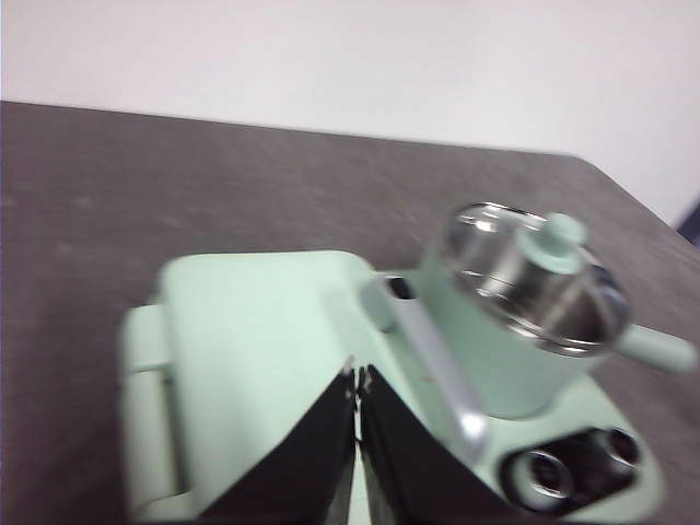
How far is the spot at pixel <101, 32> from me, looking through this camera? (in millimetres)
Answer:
Looks like 569 millimetres.
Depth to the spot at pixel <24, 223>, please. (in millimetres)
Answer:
Around 445 millimetres.
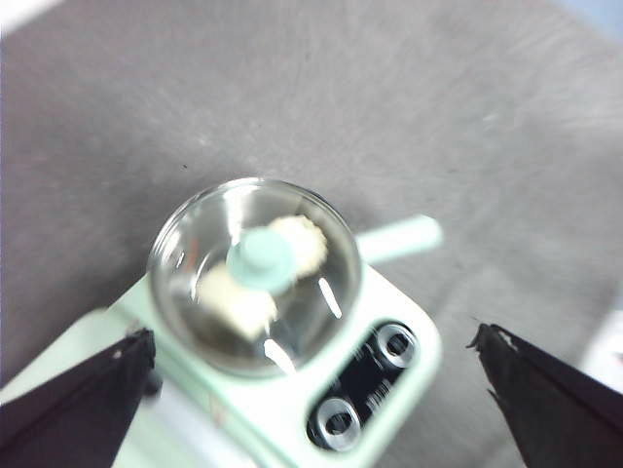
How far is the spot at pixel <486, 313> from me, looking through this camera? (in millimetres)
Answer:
Looks like 495 millimetres.
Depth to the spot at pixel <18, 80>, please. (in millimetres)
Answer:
Around 526 millimetres.
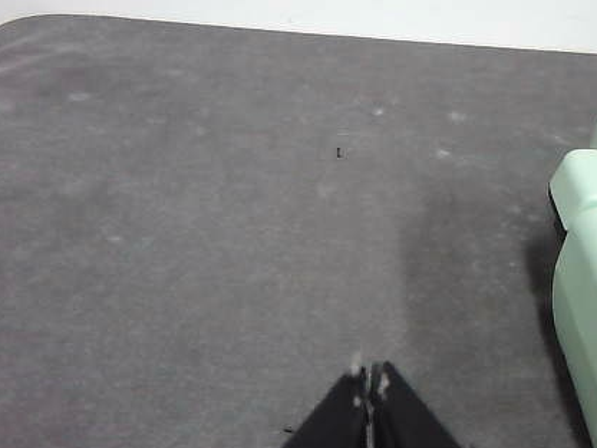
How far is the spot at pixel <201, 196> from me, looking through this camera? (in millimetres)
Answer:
Looks like 405 millimetres.
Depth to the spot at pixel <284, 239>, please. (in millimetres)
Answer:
Around 367 millimetres.
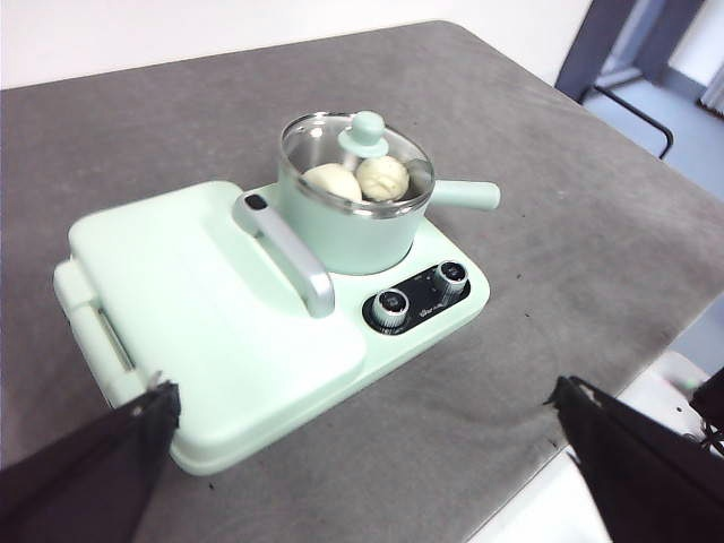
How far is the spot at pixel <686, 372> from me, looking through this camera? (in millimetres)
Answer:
Looks like 595 millimetres.
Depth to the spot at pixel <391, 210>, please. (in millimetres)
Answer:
Around 463 millimetres.
